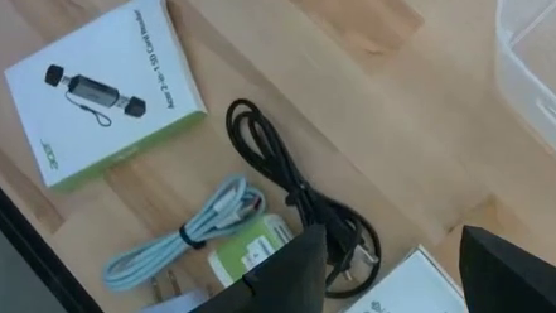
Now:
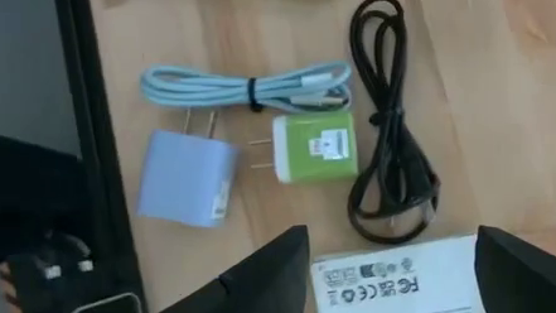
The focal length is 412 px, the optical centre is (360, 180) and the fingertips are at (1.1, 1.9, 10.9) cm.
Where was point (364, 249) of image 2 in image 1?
[339, 310]
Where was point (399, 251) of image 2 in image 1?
[365, 299]
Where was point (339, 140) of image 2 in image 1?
[263, 246]
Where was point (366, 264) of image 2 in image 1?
out of view
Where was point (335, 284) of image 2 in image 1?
out of view
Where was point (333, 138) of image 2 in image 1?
[258, 247]
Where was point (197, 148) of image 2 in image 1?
[171, 311]
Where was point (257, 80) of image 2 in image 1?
[185, 226]
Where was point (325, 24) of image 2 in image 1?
[212, 147]
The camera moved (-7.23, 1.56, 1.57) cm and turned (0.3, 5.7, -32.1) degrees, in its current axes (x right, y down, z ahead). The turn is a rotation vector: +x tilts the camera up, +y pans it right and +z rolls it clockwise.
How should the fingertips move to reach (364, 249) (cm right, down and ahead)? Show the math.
Match in image 1: (339, 310)
Lens distortion: small
With the camera's turn undone = (339, 310) rotated by (-0.3, -5.7, 32.1) degrees = (231, 272)
Disparity in x = 231 - 364 = -133 px
Pixels from centre = 231 - 360 = -129 px
Depth = (focal length * move right - pixels from centre * move ahead) / disparity = (412 * (-7.23) - (-129) * 1.57) / (-133) = (-2978.76 - (-202.53)) / (-133) = -2776.23 / (-133) = 20.9 cm
Right of the camera = (x - centre x) * depth / focal length = (364 - 360) * 20.9 / 412 = 0.2 cm
Down from the camera = (y - centre y) * depth / focal length = (249 - 180) * 20.9 / 412 = 3.5 cm
From the fingertips = (right, down, depth) - fingertips = (0.2, 3.5, 20.9) - (1.1, 1.9, 10.9) = (-0.9, 1.6, 10.0) cm
Is that point where the fingertips would close? no
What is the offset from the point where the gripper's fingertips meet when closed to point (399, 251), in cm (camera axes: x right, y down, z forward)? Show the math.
Match in image 1: (365, 299)
Lens distortion: small
With the camera's turn undone = (365, 299) rotated by (-0.3, -5.7, 32.1) degrees = (260, 276)
Disparity in x = 260 - 399 = -139 px
Pixels from centre = 260 - 360 = -100 px
Depth = (focal length * move right - pixels from centre * move ahead) / disparity = (412 * (-7.23) - (-100) * 1.57) / (-139) = (-2978.76 - (-157)) / (-139) = -2821.76 / (-139) = 20.3 cm
Right of the camera = (x - centre x) * depth / focal length = (399 - 360) * 20.3 / 412 = 1.9 cm
Down from the camera = (y - centre y) * depth / focal length = (251 - 180) * 20.3 / 412 = 3.5 cm
From the fingertips = (right, down, depth) - fingertips = (1.9, 3.5, 20.3) - (1.1, 1.9, 10.9) = (0.8, 1.6, 9.4) cm
Is that point where the fingertips would close? no
